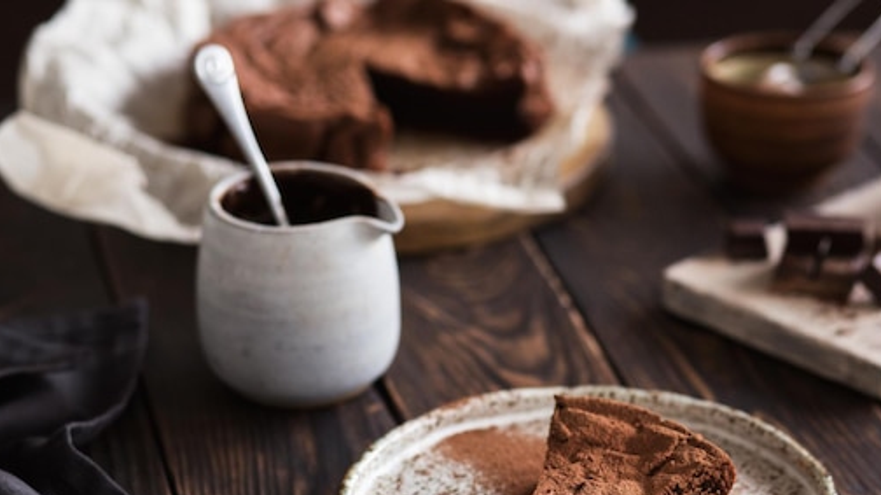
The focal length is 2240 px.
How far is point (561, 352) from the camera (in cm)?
109.3
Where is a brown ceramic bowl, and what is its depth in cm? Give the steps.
Location: (780, 112)
Opposite edges: (701, 93), (860, 130)
Apparent size = √((860 - 701)² + (130 - 93)²) = 163 px
Real size ≈ 8.9 cm
Distance from the camera = focal length × real size / apparent size = 2240 × 8.9 / 163 = 122.3 cm
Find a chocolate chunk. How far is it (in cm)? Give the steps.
Location: (817, 275)
Opposite edges: (771, 277), (857, 277)
Apparent size = 857 - 771 = 86 px
Real size ≈ 4.2 cm
Distance from the camera = focal length × real size / apparent size = 2240 × 4.2 / 86 = 109.4 cm
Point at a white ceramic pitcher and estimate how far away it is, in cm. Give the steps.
Location: (299, 287)
Opposite edges: (292, 406), (306, 161)
Apparent size = √((306 - 292)² + (406 - 161)²) = 245 px
Real size ≈ 11.0 cm
Distance from the camera = focal length × real size / apparent size = 2240 × 11.0 / 245 = 100.6 cm
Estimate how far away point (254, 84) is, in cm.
124.5
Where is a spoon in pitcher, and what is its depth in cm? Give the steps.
Location: (236, 118)
Opposite edges: (205, 46), (285, 224)
Apparent size = √((285 - 205)² + (224 - 46)²) = 195 px
Real size ≈ 8.6 cm
Distance from the camera = focal length × real size / apparent size = 2240 × 8.6 / 195 = 98.8 cm
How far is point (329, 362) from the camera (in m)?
1.02
